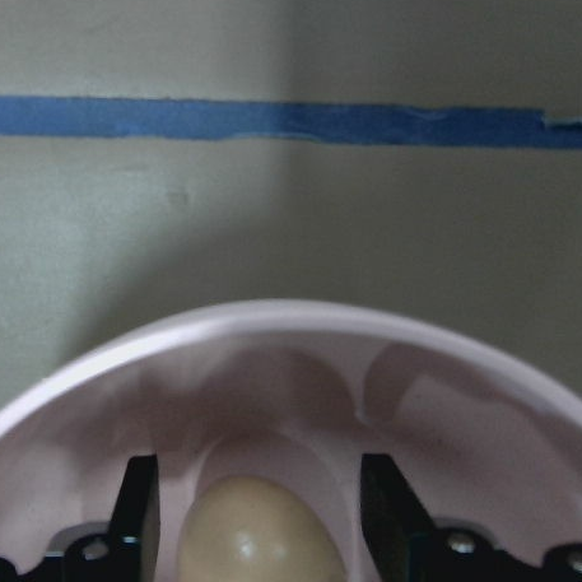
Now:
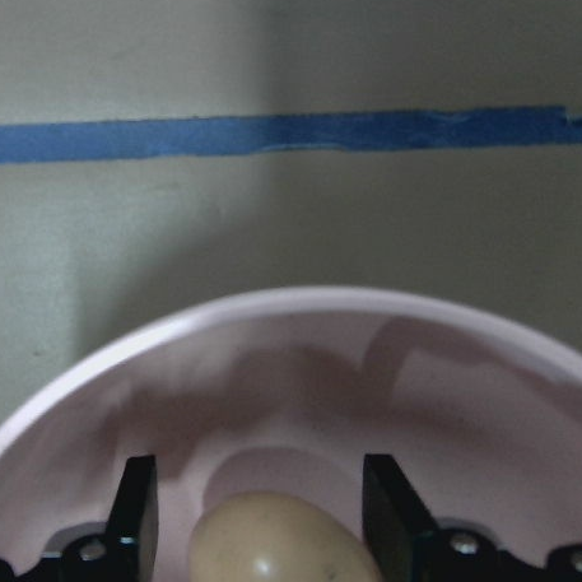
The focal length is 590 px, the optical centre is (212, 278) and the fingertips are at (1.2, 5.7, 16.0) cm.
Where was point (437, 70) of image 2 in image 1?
[416, 65]
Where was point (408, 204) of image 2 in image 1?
[379, 201]
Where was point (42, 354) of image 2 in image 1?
[1, 332]
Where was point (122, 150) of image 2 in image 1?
[91, 128]
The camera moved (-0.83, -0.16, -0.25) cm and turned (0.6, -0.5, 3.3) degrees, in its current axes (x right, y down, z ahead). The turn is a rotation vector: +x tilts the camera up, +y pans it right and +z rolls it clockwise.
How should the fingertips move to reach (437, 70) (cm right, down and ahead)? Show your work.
In image 1: (416, 65)
Lens distortion: small
With the camera's turn undone = (416, 65) rotated by (-0.6, 0.5, -3.3) degrees = (409, 60)
Parallax in x = 409 − 437 = -28 px
Pixels from centre = 409 − 212 = 197 px
Depth = (focal length × move right − pixels from centre × move ahead) ÷ parallax = (590 × (-0.83) − 197 × (-0.25)) ÷ (-28) = (-489.7 − (-49.25)) ÷ (-28) = -440.45 ÷ (-28) = 15.7 cm
Right of the camera = (x − centre x) × depth ÷ focal length = (437 − 212) × 15.7 ÷ 590 = 6.0 cm
Down from the camera = (y − centre y) × depth ÷ focal length = (70 − 278) × 15.7 ÷ 590 = -5.5 cm
From the fingertips = (right, down, depth) − fingertips = (6.0, -5.5, 15.7) − (1.2, 5.7, 16.0) = (4.8, -11.2, -0.3) cm
Would the fingertips close on that exact spot? no
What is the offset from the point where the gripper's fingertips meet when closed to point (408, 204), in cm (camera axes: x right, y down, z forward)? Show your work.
In image 1: (379, 201)
Lens distortion: small
With the camera's turn undone = (379, 201) rotated by (-0.6, 0.5, -3.3) degrees = (380, 197)
Parallax in x = 380 − 408 = -28 px
Pixels from centre = 380 − 212 = 168 px
Depth = (focal length × move right − pixels from centre × move ahead) ÷ parallax = (590 × (-0.83) − 168 × (-0.25)) ÷ (-28) = (-489.7 − (-42)) ÷ (-28) = -447.7 ÷ (-28) = 16.0 cm
Right of the camera = (x − centre x) × depth ÷ focal length = (408 − 212) × 16.0 ÷ 590 = 5.3 cm
Down from the camera = (y − centre y) × depth ÷ focal length = (204 − 278) × 16.0 ÷ 590 = -2.0 cm
From the fingertips = (right, down, depth) − fingertips = (5.3, -2.0, 16.0) − (1.2, 5.7, 16.0) = (4.1, -7.7, 0.0) cm
Would the fingertips close on that exact spot? no
